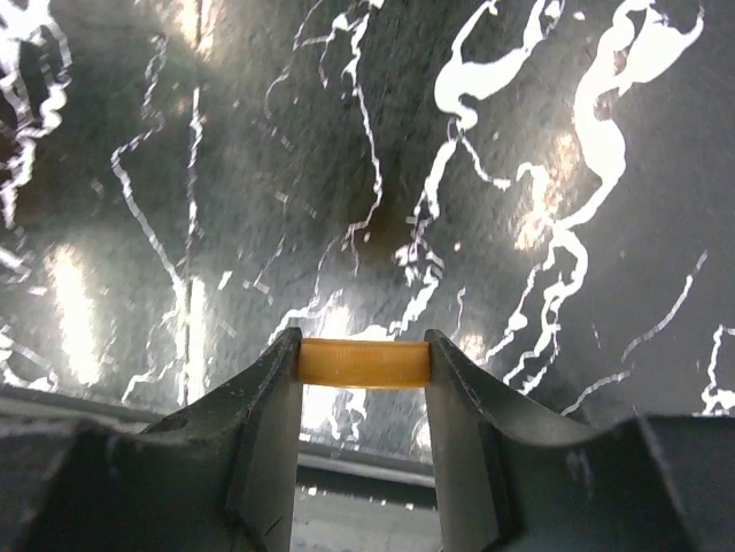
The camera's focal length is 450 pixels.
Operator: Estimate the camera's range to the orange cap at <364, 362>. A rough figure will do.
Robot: 0.13 meters
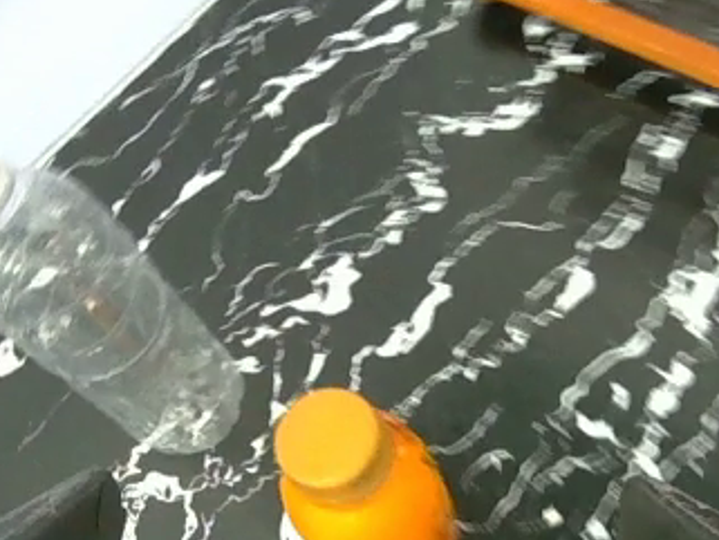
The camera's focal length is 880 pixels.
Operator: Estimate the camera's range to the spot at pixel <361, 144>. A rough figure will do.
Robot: 0.54 meters
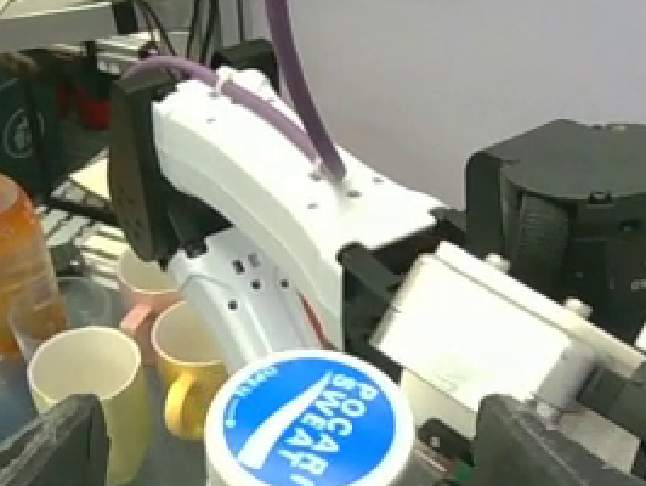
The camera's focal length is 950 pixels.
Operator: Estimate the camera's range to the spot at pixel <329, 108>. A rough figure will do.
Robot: 0.78 meters
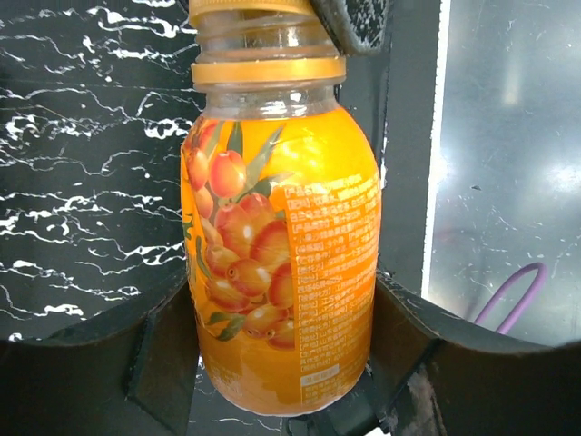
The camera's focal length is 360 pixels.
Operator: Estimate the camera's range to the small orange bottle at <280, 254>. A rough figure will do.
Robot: 0.08 meters
